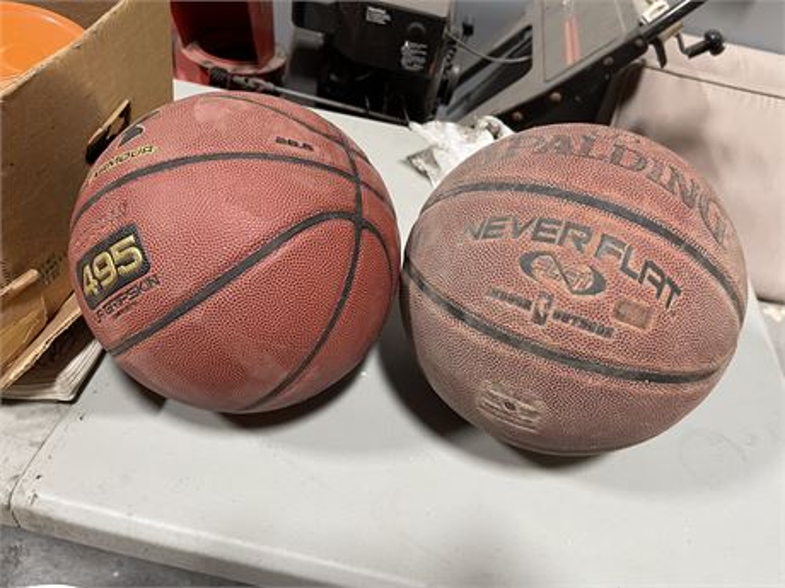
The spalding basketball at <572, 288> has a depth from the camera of 72.2 centimetres.
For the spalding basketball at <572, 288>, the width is 22.9 centimetres.
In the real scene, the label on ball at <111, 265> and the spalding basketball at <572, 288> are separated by 30.6 centimetres, point to point.
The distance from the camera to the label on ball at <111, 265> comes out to 74.3 centimetres.
